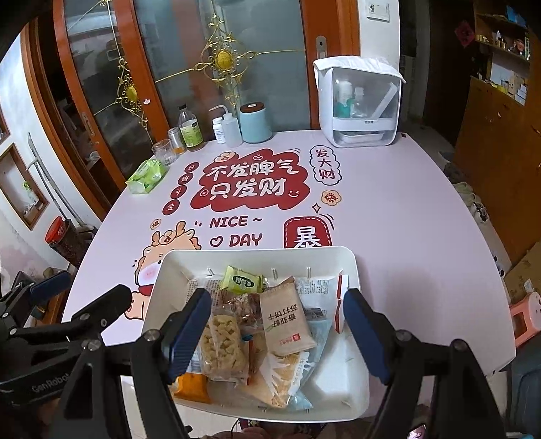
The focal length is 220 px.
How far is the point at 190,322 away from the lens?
0.294 feet

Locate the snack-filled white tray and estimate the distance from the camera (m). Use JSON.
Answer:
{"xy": [255, 253], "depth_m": 0.332}

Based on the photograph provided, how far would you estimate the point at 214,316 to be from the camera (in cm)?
27.4

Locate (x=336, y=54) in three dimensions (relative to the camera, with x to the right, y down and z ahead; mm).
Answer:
(219, -575, 563)

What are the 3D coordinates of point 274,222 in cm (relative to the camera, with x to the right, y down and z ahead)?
(1.0, 0.6, 47.4)

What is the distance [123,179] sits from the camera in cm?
103.8

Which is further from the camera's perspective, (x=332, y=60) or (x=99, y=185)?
(x=99, y=185)

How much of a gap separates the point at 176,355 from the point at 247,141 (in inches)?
29.97

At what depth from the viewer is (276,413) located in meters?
0.19

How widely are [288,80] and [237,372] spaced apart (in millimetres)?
848

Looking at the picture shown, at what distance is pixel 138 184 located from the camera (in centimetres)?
62.5

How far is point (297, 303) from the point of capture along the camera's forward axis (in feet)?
0.93

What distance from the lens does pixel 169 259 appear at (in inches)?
13.56

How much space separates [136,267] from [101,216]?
3.783 feet

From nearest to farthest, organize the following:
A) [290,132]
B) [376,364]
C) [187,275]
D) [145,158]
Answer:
[376,364]
[187,275]
[290,132]
[145,158]

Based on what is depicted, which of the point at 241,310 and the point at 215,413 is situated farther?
the point at 241,310

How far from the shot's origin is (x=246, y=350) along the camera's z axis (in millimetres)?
259

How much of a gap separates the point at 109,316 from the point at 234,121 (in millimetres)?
725
